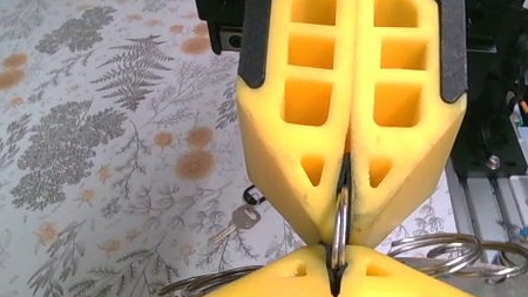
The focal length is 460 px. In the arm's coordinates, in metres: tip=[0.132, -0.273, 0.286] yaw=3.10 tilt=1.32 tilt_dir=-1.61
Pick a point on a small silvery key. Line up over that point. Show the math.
Small silvery key: at (246, 216)
Where the gripper would land: (334, 270)
Error right in the image ≈ -0.084 m
Error up in the image ≈ 0.206 m
Image right, in the arm's axes = (cos(yaw), sin(yaw)) = (cos(3.10), sin(3.10)) = (-0.999, 0.042)
Image up, in the arm's axes = (-sin(yaw), cos(yaw)) = (-0.042, -0.999)
Move = error right · image right + error up · image up = -0.084 · (-0.999, 0.042) + 0.206 · (-0.042, -0.999) = (0.075, -0.209) m
Goal = tip + move = (0.132, -0.273) + (0.075, -0.209) = (0.207, -0.482) m
Length of the move = √(0.075² + (-0.209)²) = 0.222 m
Lined up already (within 0.02 m)? 0.222 ≥ 0.02, so no
